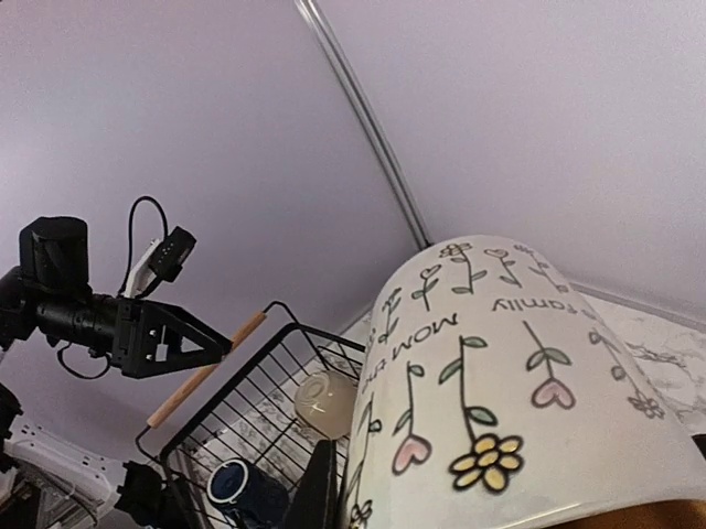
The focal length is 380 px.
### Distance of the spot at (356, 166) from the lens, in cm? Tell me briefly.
From the viewpoint of this photo, the spot at (356, 166) is 79.8 centimeters away.

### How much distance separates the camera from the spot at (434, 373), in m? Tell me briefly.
Looking through the camera, the spot at (434, 373) is about 0.077 meters away.

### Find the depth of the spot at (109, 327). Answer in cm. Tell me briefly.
The camera sees the spot at (109, 327) at a depth of 30.9 centimeters.

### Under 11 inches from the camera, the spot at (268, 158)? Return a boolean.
false

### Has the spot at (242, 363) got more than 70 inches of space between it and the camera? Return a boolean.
false

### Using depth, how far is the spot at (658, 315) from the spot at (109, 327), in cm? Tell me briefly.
Between the spot at (658, 315) and the spot at (109, 327), the distance is 69.1 centimeters.

